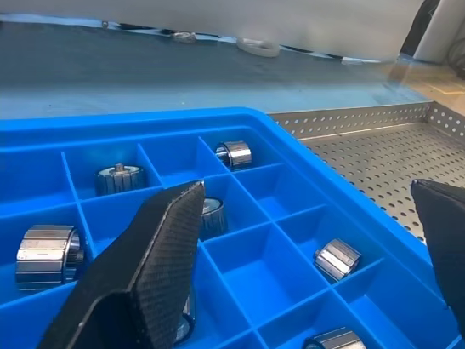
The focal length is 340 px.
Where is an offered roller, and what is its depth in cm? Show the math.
Position in the image: (120, 177)
Endpoints: (95, 182), (144, 173)
Size in pixels = √((144 − 95)² + (182 − 173)²) = 50 px
True size ≈ 3.2 cm
Distance = focal length × true size ÷ size in pixels = 340 × 3.2 ÷ 50 = 21.8 cm
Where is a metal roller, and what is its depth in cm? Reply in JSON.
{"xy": [338, 346], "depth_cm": 15.4}
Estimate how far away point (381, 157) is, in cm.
42.2
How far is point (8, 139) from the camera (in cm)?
19.6
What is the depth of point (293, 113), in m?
0.38
